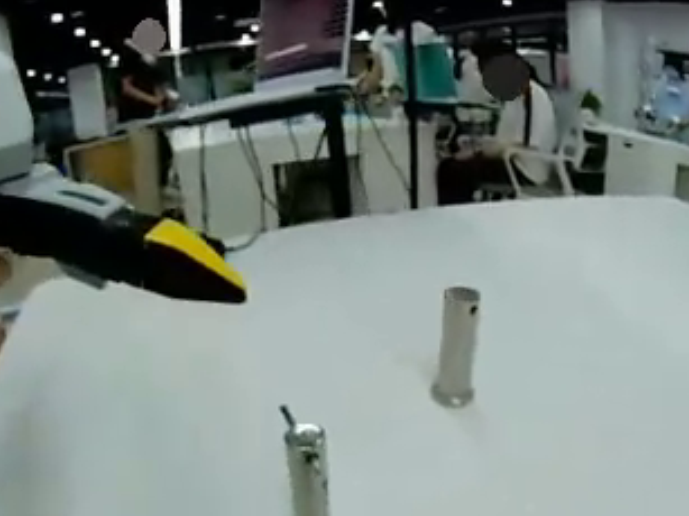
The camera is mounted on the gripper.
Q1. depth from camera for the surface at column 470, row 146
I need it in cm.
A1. 228.0

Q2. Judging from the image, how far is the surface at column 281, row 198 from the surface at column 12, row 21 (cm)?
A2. 409.0

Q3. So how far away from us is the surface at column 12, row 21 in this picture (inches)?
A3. 144.0

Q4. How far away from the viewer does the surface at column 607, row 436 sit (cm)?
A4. 22.1

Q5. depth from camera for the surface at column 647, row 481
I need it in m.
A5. 0.186

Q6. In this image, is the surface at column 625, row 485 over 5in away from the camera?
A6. Yep.

